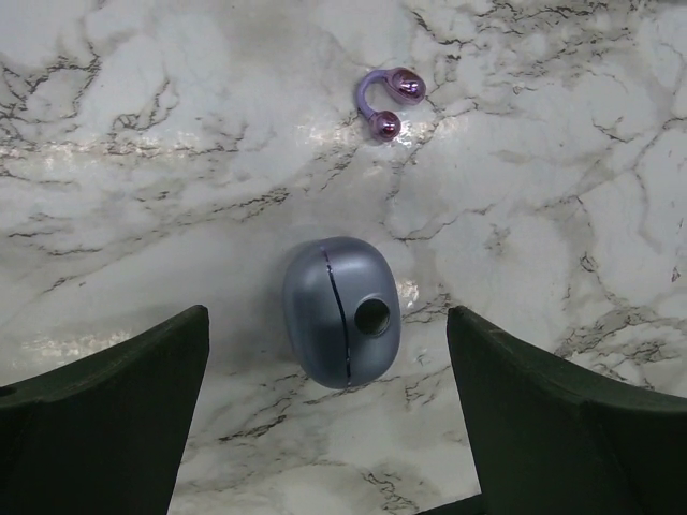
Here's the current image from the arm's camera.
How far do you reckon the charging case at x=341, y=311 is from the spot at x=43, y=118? 0.128 m
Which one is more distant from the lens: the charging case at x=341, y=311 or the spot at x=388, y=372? I think the spot at x=388, y=372.
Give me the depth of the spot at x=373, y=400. Maybe 0.204 m.
